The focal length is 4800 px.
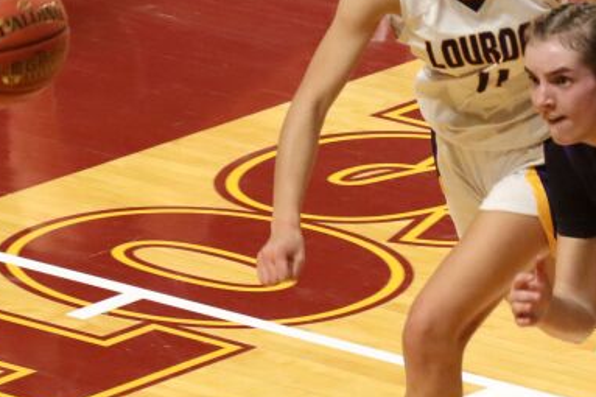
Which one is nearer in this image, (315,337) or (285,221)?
(285,221)

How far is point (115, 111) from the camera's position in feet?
53.1

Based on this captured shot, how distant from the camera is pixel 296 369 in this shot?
1286 cm

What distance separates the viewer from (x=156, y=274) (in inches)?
549

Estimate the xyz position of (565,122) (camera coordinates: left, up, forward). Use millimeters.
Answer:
(-521, 148, 9340)

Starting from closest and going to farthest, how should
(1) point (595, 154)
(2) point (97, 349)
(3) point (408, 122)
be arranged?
(1) point (595, 154) < (2) point (97, 349) < (3) point (408, 122)

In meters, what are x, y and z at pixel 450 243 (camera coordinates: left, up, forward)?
(-0.46, -0.14, 14.42)

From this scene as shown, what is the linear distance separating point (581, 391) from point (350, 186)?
262cm

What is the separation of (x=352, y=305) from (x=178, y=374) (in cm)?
95

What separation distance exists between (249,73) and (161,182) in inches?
69.4

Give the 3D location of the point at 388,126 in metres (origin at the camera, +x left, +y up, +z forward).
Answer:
(-0.30, 0.24, 16.08)

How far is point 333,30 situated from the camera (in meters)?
10.6

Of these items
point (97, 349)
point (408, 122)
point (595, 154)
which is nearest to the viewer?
point (595, 154)

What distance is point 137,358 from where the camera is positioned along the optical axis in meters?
13.0

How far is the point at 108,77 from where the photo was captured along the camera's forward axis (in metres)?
16.8

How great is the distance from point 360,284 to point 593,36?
15.0 feet

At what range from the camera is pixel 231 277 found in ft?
45.9

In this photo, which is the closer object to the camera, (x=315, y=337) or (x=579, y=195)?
(x=579, y=195)

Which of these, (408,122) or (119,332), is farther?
(408,122)

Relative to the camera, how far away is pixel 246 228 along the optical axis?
574 inches

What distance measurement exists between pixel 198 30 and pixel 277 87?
1.02 meters

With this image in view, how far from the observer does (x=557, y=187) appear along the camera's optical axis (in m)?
9.75

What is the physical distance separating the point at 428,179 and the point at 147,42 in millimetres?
2294
